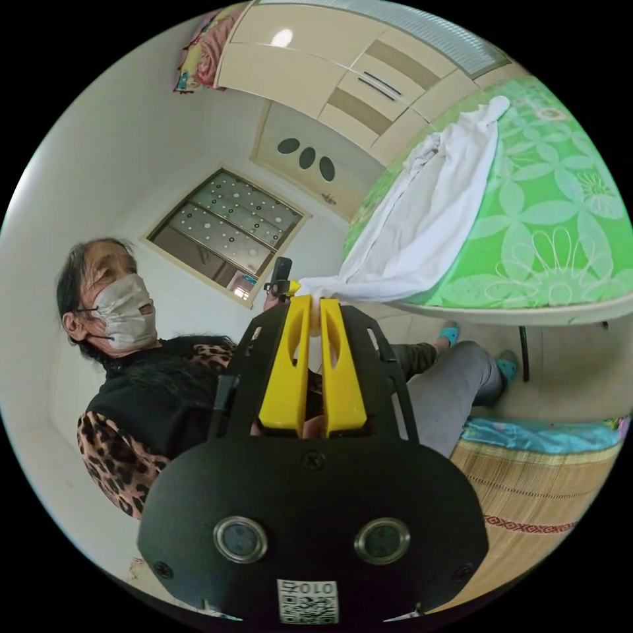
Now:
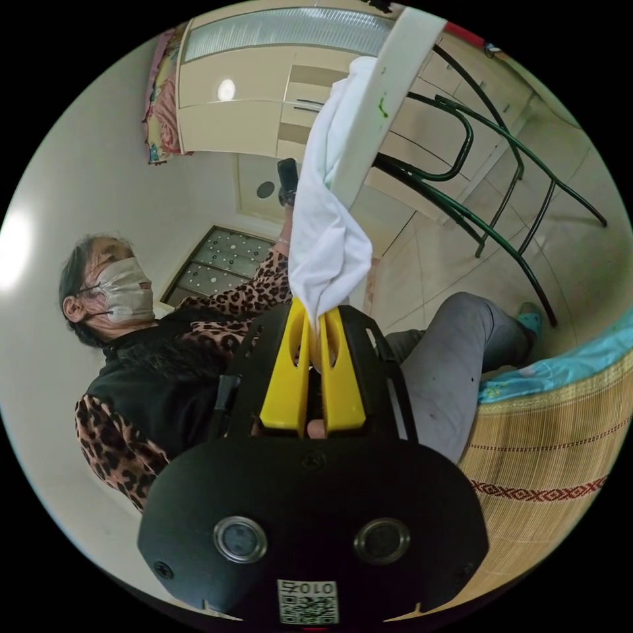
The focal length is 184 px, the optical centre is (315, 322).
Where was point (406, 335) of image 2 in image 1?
[402, 350]
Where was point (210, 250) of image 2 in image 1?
[210, 194]
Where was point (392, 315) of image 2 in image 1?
[379, 309]
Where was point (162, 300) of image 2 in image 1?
[149, 237]
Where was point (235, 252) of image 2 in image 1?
[237, 201]
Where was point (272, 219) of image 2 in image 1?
[285, 177]
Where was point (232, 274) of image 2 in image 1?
[228, 224]
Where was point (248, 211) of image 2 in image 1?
[262, 162]
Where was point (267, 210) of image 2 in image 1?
[283, 166]
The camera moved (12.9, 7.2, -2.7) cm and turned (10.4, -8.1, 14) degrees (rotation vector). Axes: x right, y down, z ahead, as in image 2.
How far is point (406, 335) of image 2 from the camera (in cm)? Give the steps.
In image 1: (402, 350)
Lens distortion: too large to triangulate
Estimated depth: about 63.4 cm
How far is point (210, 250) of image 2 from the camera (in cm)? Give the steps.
In image 1: (210, 194)
Lens distortion: too large to triangulate
Estimated depth: about 232.7 cm
